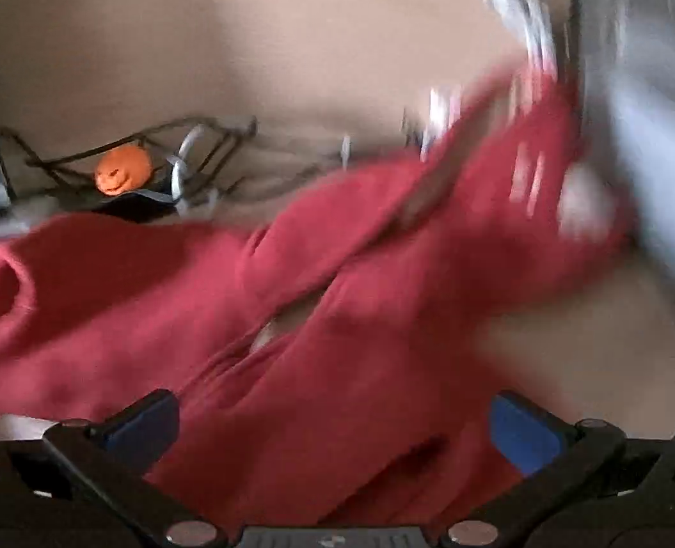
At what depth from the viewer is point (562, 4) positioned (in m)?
0.39

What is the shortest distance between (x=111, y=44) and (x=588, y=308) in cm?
45.5

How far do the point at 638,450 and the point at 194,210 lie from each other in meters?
0.41

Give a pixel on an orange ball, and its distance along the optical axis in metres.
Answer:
[122, 172], 0.405 metres

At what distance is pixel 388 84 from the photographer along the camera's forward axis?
0.44 meters

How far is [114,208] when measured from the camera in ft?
1.34

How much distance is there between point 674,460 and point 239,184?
1.402 feet

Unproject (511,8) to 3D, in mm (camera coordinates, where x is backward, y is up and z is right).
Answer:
(-397, 259, 169)

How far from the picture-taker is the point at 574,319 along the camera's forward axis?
278mm

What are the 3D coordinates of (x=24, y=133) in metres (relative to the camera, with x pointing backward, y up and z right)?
(-0.414, 0.148, -0.329)

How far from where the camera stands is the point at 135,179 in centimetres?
40.8

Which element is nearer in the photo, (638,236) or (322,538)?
(322,538)

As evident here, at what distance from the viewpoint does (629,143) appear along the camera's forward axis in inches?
13.78

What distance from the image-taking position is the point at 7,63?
0.37m

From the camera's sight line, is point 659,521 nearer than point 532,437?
Yes

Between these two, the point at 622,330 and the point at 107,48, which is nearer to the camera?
the point at 622,330

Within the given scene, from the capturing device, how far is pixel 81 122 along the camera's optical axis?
421mm

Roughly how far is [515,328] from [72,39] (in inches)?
17.77
